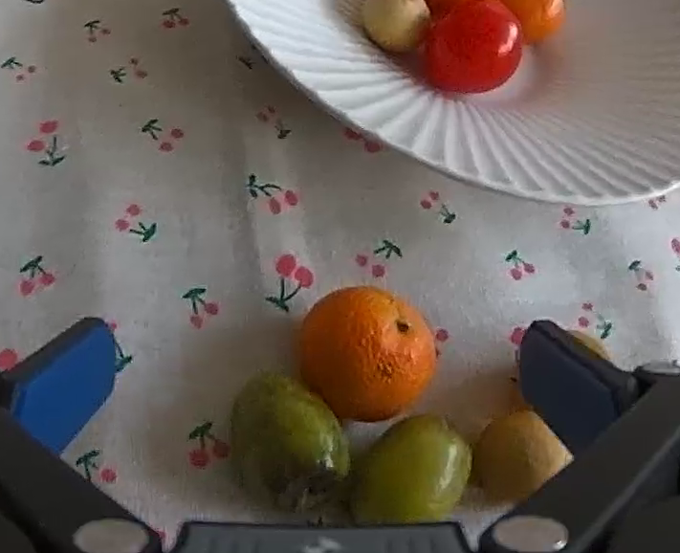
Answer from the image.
Checking pixel (657, 49) against pixel (290, 399), the one with less depth is pixel (290, 399).
The camera is separated from pixel (292, 116) by 10in.
For pixel (4, 204) versus pixel (570, 15), the deeper object is pixel (570, 15).
The depth of pixel (510, 464) is 7in.
